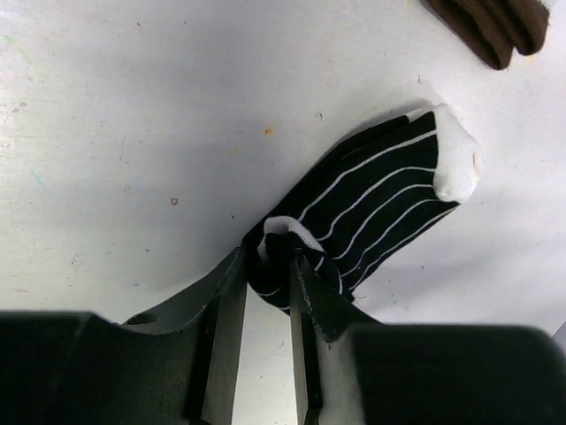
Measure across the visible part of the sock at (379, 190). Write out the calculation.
True size: about 10.9 cm
Edges: (261, 296), (457, 122)
Size in the image = sqrt((457 - 261)^2 + (296 - 122)^2) = 262 px
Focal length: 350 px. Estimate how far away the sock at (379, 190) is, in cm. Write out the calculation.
Distance = focal length * true size / size in the image = 350 * 10.9 / 262 = 14.6 cm
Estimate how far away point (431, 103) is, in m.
0.16
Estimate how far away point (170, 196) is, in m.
0.13
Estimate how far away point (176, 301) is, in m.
0.09
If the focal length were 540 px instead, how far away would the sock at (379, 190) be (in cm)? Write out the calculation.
Distance = focal length * true size / size in the image = 540 * 10.9 / 262 = 22.5 cm
